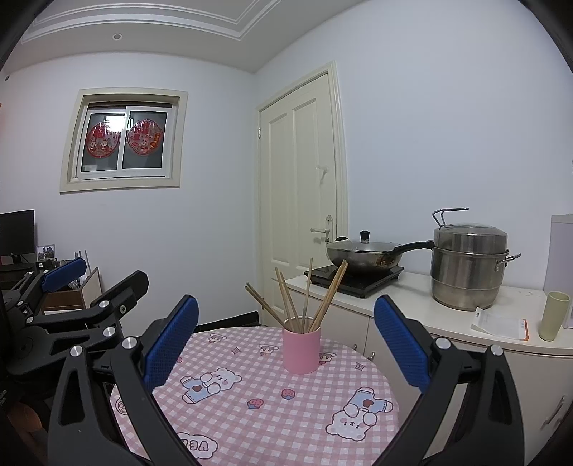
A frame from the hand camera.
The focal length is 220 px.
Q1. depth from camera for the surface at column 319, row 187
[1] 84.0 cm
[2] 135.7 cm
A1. [2] 135.7 cm

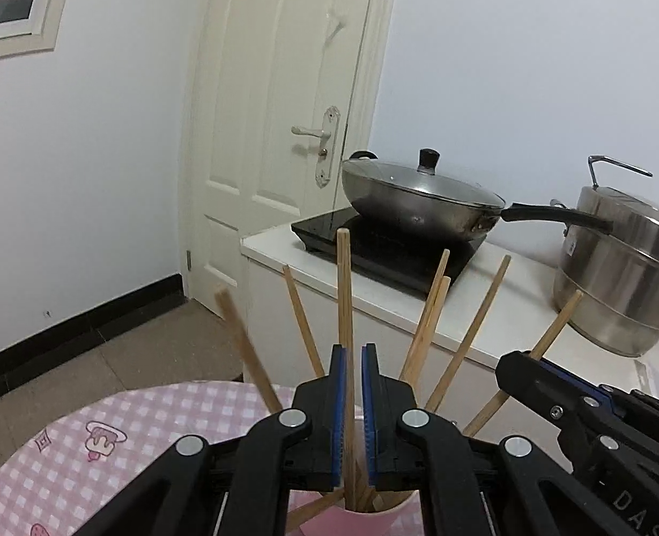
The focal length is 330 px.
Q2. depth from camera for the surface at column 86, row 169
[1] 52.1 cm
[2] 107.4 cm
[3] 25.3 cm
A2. [2] 107.4 cm

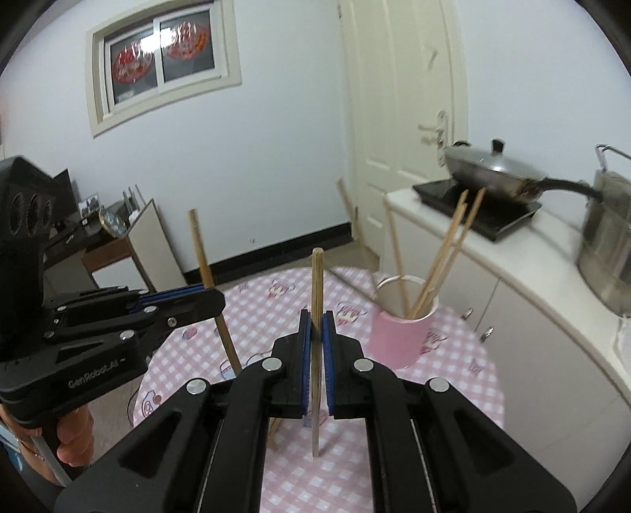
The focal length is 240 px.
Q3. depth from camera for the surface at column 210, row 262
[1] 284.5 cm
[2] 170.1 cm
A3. [2] 170.1 cm

